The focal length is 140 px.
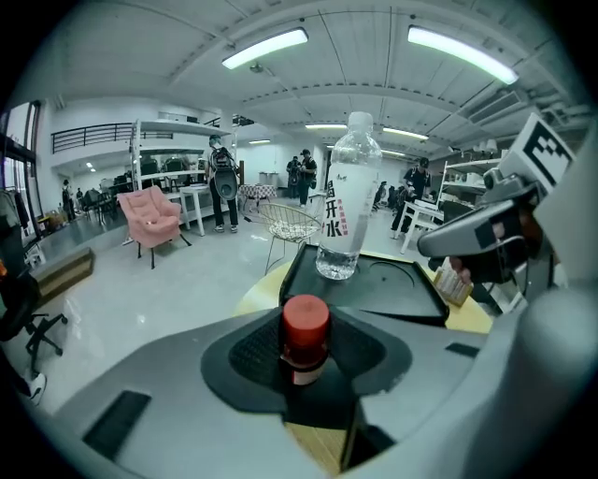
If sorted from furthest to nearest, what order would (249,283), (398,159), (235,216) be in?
1. (398,159)
2. (235,216)
3. (249,283)

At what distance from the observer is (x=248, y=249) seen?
183.9cm

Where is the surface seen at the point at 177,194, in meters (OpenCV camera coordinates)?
(-2.262, -0.812, 2.019)

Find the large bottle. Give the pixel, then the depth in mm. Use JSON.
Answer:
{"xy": [346, 206], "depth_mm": 158}

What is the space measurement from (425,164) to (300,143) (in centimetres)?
442.7

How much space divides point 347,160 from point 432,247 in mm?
132

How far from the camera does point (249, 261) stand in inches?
63.22

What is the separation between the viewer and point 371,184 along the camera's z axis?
0.465 feet

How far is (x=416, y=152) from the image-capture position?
4.297 m

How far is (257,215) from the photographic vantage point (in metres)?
3.172

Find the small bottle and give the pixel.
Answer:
[305, 341]

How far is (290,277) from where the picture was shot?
0.193 meters

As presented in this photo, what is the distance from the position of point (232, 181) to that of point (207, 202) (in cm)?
159.8

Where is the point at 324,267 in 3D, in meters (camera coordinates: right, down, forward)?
(0.034, 0.042, 0.203)

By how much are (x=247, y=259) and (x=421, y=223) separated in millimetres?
2564

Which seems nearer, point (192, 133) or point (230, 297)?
point (230, 297)

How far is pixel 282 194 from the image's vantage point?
18.606 feet

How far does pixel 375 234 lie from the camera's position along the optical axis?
274.4 centimetres

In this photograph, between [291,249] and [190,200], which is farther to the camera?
[190,200]

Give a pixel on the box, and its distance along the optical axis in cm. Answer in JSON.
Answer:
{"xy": [391, 291], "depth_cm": 18.4}
